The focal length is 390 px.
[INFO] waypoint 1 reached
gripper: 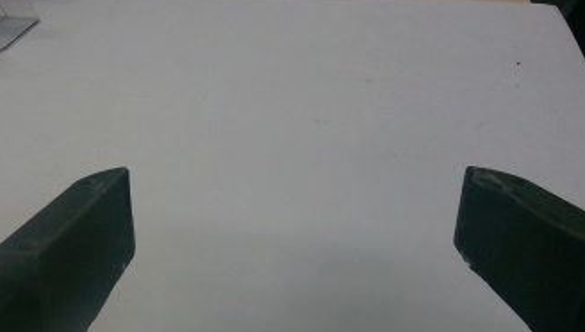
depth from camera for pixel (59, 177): approximately 8.8in
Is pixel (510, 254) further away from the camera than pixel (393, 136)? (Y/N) N
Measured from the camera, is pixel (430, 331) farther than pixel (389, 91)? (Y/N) N
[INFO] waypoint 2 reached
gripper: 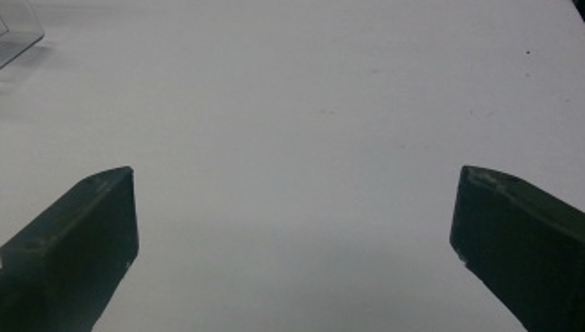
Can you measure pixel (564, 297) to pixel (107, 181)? approximately 3.5in
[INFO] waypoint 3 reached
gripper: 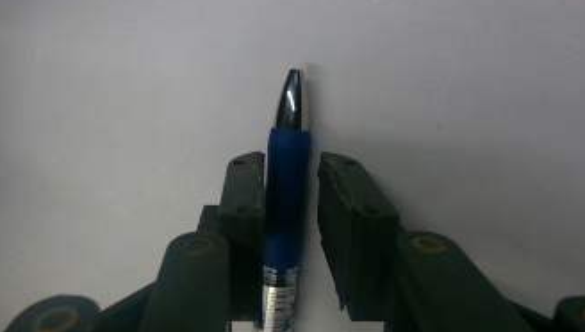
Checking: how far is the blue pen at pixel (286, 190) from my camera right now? approximately 3.7in
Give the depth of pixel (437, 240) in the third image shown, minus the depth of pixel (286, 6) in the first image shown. -10.4in
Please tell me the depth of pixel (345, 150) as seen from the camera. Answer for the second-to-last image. approximately 8.7in
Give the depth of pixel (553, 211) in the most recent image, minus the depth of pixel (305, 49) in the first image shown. -8.1in
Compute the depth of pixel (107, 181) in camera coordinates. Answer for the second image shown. approximately 3.2in
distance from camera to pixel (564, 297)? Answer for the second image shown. approximately 2.8in
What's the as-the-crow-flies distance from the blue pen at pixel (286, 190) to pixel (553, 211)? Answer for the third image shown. approximately 2.3in
